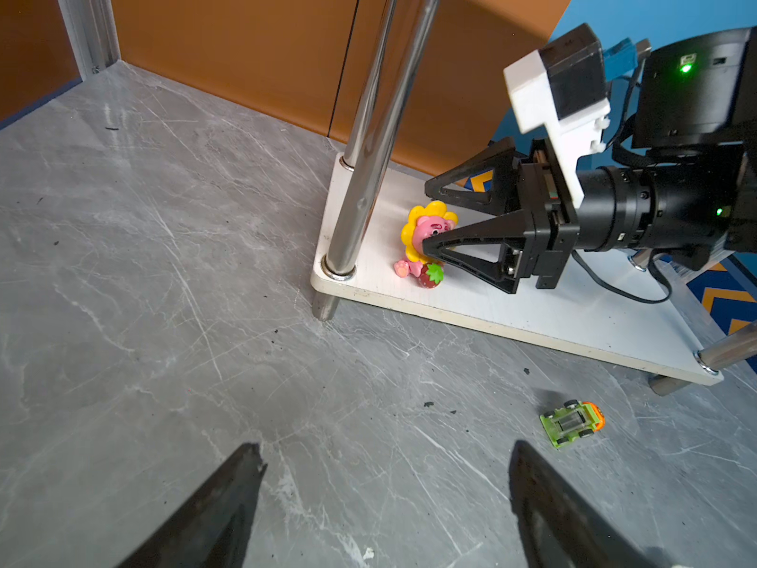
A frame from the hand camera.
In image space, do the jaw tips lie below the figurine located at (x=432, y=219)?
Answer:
Yes.
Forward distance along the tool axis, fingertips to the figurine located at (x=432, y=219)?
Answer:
8 in.
